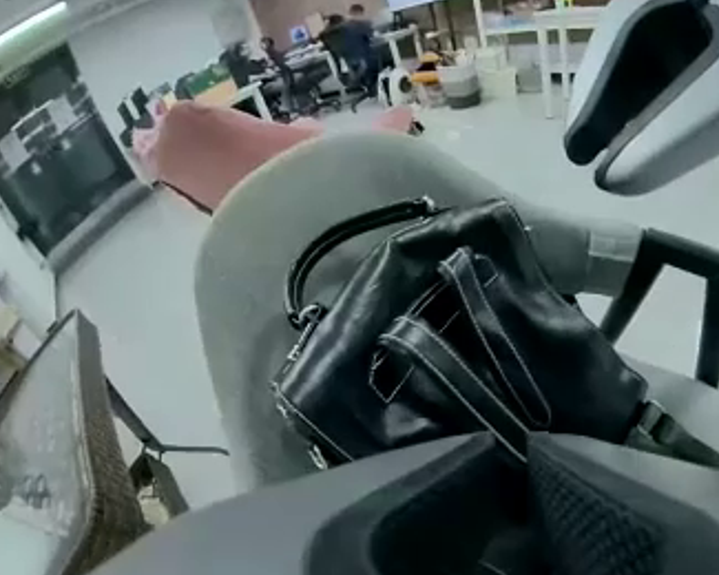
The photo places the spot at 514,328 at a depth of 25cm.
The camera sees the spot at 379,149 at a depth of 32cm.
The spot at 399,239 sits 26cm from the camera.
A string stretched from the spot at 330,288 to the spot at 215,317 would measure 11cm.
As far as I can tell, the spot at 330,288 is 34cm from the camera.
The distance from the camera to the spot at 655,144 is 8cm.
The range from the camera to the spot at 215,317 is 29cm.
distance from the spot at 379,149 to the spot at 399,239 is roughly 12cm
